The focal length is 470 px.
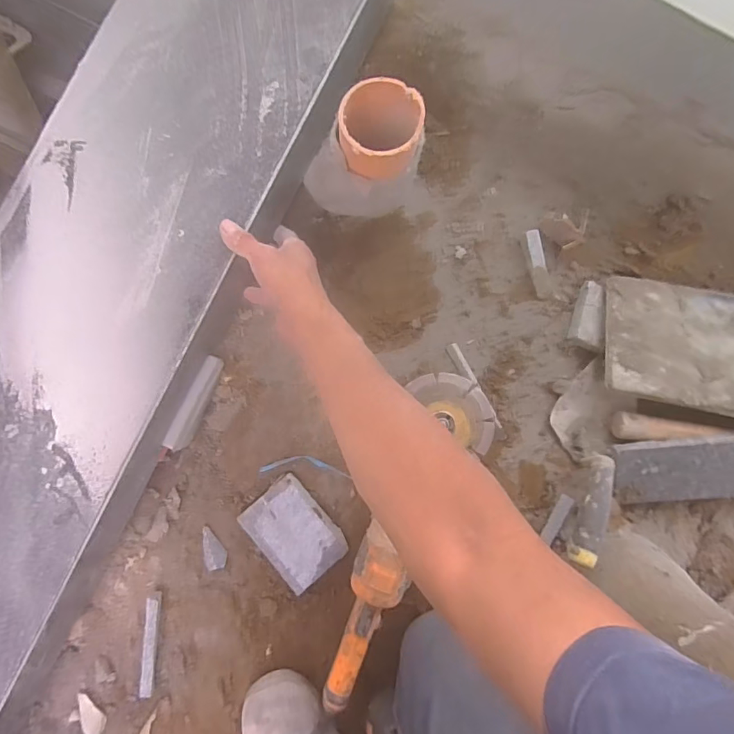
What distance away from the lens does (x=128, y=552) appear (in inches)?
22.45

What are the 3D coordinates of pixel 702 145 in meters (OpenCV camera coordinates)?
(0.419, -0.277, 0.586)

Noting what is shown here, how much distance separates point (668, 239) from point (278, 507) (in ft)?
2.019

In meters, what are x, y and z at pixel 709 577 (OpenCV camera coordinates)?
(0.417, 0.257, 0.572)

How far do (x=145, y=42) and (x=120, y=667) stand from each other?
0.710 meters

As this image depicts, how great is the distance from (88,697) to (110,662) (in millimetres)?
48

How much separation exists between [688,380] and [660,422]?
0.063m

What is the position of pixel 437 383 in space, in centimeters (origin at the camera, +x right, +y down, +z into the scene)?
(7.6, 1.8, 50.2)

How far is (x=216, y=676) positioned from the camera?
0.582m

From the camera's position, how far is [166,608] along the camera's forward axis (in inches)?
22.42

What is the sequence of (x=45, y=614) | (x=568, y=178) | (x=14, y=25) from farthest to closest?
(x=14, y=25) > (x=568, y=178) > (x=45, y=614)

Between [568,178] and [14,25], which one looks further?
[14,25]

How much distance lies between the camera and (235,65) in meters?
0.501

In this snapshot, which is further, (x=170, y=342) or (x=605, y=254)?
(x=605, y=254)

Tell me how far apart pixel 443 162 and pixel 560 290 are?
0.747 ft

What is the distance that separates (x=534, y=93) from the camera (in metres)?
0.596

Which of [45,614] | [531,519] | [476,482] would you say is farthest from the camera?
[531,519]

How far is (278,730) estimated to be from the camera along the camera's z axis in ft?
1.728

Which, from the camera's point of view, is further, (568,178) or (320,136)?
(568,178)

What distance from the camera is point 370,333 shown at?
599 millimetres

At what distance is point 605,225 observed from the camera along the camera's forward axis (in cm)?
62.6

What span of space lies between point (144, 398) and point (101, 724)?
416 millimetres

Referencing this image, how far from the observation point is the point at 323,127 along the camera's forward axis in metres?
0.537
